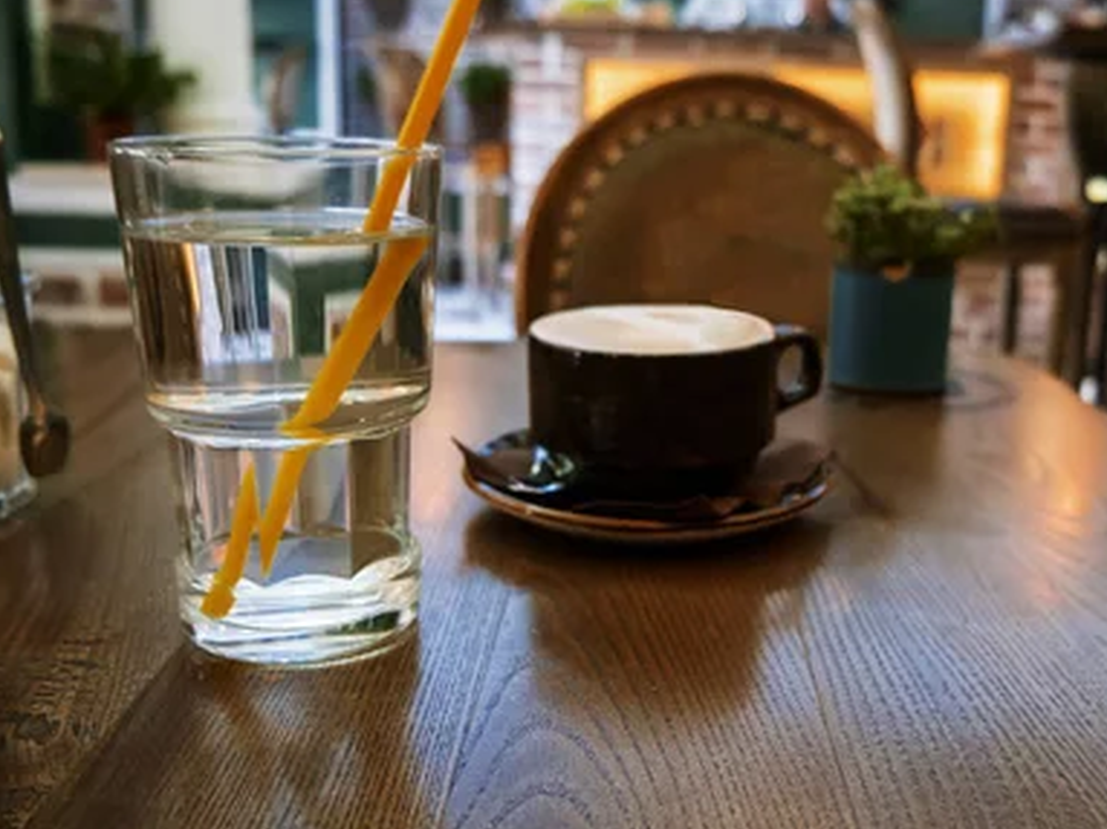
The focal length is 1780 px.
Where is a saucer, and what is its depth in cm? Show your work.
Location: (637, 518)
Edges: (469, 489), (822, 498)
Apparent size = √((822 - 469)² + (498 - 489)²) = 353 px
True size ≈ 14.4 cm
Depth = focal length × true size / apparent size = 1780 × 14.4 / 353 = 72.6 cm
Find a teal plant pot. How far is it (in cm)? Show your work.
Location: (891, 330)
Edges: (830, 307), (949, 353)
Apparent size = √((949 - 830)² + (353 - 307)²) = 128 px
True size ≈ 7.4 cm
Depth = focal length × true size / apparent size = 1780 × 7.4 / 128 = 102.9 cm
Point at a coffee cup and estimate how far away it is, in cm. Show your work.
Location: (663, 394)
Edges: (530, 397), (819, 385)
Apparent size = √((819 - 530)² + (397 - 385)²) = 289 px
True size ≈ 12.1 cm
Depth = focal length × true size / apparent size = 1780 × 12.1 / 289 = 74.5 cm
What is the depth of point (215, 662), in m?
0.617
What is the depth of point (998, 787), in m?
0.556
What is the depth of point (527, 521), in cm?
75.3
